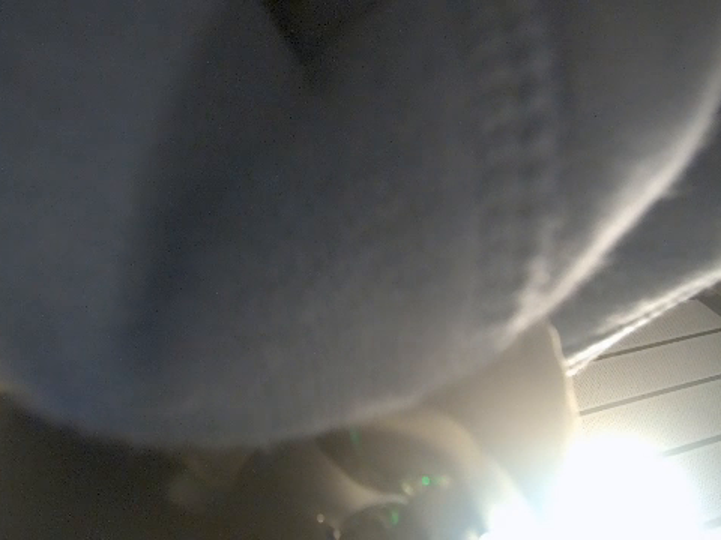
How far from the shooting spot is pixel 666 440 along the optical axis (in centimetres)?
139.7

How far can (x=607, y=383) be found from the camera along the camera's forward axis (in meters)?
1.536

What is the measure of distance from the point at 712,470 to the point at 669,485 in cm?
20.9

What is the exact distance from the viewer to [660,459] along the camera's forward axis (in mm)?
1347

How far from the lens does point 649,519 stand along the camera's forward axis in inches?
47.92

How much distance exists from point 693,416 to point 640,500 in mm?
484

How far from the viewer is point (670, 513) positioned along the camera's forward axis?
1.236 meters

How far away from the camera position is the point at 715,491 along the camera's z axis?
1295mm

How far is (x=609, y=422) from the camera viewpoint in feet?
4.665

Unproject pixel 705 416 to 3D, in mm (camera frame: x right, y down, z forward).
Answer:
(1447, 573, 1472)

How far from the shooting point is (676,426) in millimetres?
1433

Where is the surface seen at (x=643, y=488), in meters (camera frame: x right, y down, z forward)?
(1.044, 0.751, 1.276)

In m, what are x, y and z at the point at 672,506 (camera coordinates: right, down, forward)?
(1.124, 0.794, 1.252)

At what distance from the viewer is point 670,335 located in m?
1.733
